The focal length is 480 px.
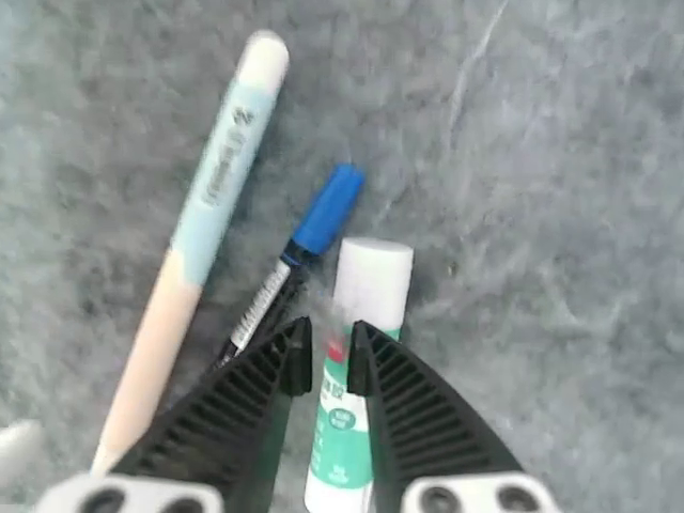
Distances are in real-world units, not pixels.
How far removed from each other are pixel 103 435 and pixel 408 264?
103 mm

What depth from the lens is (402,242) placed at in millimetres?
142

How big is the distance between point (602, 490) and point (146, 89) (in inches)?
7.19

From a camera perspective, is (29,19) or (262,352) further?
(29,19)

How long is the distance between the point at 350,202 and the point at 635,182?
0.08m

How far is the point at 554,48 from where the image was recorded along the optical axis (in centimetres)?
13.7

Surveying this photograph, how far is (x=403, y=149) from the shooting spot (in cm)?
14.2

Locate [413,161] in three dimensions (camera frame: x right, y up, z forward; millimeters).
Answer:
(17, 28, 141)

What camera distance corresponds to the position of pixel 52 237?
15.2 cm

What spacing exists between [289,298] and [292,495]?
0.07 metres

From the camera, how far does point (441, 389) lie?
0.10m

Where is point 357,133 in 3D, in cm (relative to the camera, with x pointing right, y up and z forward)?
(0.1, 3.7, 14.2)

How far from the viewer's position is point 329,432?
13.1cm

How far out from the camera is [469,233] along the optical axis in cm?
14.1

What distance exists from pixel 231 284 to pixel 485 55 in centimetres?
10.0

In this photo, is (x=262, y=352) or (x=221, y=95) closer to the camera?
(x=262, y=352)

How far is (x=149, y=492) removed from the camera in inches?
2.89

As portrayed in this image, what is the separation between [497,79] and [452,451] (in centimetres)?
10.3

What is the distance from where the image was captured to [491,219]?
140 mm

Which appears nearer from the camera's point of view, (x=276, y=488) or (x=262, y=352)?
(x=262, y=352)

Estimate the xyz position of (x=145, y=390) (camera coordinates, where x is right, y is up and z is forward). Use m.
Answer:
(-0.060, -0.039, 0.140)
